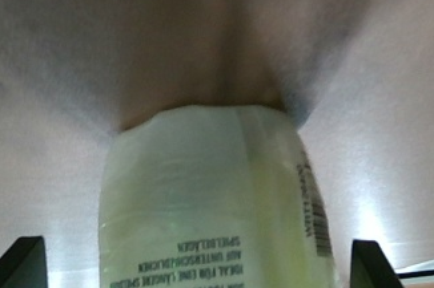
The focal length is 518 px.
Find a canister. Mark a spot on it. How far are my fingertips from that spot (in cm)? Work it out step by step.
Where the fingertips would meet: at (198, 268), depth ≈ 16.4 cm
Canister: at (214, 253), depth ≈ 13.4 cm
Forward = object depth − fingertip depth = 13.4 − 16.4 = -3.0 cm
Right of the fingertips ≈ 0.6 cm
Down from the fingertips ≈ -1.5 cm
Straight-line distance = √(forward² + right² + down²) = √((-3.0)² + 0.6² + (-1.5)²) = 3.4 cm
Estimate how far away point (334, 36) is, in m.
0.129
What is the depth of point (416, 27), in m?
0.129
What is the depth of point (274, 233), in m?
0.140
